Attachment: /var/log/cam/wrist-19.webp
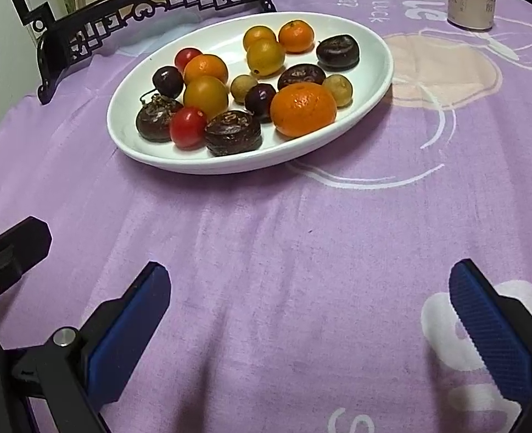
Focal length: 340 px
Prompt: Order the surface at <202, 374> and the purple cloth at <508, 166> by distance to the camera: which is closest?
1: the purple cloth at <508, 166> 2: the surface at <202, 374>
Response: 2

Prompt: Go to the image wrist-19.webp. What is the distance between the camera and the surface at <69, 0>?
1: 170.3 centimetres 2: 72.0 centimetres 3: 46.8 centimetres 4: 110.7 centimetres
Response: 4

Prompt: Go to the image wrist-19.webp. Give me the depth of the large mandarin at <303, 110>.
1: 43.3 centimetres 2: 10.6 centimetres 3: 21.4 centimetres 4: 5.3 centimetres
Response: 3

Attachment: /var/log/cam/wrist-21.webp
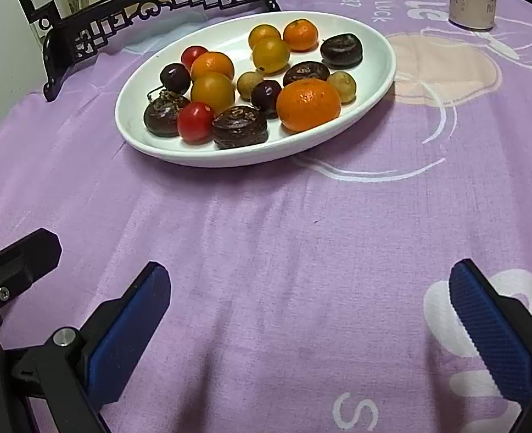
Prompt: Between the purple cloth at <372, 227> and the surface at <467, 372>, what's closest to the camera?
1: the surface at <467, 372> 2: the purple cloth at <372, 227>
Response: 1

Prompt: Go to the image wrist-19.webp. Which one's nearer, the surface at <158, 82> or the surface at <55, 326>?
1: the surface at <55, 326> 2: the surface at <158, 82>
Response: 1

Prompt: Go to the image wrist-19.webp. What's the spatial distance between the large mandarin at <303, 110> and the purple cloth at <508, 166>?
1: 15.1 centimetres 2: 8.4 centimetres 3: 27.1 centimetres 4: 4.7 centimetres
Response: 1

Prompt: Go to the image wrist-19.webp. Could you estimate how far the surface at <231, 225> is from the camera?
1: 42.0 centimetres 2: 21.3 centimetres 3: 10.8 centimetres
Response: 2

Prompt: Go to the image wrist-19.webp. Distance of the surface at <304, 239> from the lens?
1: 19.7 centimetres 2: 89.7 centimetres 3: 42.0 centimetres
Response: 1

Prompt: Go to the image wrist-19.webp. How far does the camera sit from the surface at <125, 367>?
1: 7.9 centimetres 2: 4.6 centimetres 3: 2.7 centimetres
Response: 1

